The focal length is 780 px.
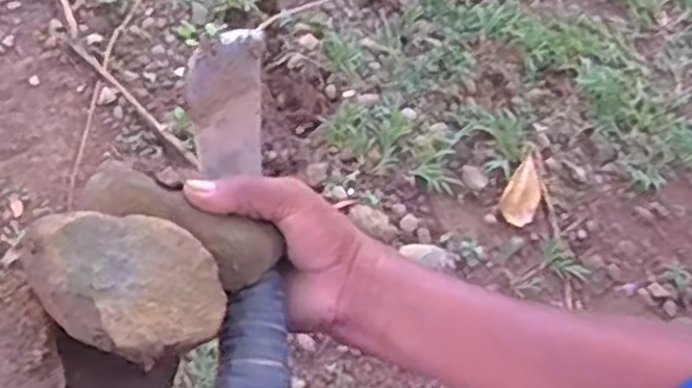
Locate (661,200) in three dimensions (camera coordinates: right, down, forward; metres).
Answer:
(0.747, 0.016, 1.893)

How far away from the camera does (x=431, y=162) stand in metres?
1.79

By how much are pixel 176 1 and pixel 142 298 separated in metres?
1.72

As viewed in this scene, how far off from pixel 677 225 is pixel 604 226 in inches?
7.93

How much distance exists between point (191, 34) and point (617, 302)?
3.823 ft

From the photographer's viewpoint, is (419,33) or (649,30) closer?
(419,33)

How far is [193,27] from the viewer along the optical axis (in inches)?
75.80

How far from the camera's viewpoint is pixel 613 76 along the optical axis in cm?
207.8

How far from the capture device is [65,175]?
1.67 m

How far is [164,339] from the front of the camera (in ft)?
1.20

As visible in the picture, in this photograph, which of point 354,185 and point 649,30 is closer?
point 354,185

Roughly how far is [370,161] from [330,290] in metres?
1.35

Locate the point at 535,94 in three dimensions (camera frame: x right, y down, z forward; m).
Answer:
(0.468, -0.246, 1.981)

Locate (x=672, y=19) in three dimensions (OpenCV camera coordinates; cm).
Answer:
(93.4, -49.9, 231.4)

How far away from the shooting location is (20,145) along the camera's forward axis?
170.2 centimetres

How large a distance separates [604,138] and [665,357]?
5.398 ft

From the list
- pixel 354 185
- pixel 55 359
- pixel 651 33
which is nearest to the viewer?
pixel 55 359

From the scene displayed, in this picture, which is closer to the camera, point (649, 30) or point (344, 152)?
point (344, 152)

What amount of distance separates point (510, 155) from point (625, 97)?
43.0 cm

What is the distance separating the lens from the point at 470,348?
0.41m

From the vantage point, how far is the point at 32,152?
1.70 meters

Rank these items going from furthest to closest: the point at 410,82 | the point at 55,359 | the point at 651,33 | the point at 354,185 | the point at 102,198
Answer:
1. the point at 651,33
2. the point at 410,82
3. the point at 354,185
4. the point at 102,198
5. the point at 55,359

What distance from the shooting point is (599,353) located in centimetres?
39.8
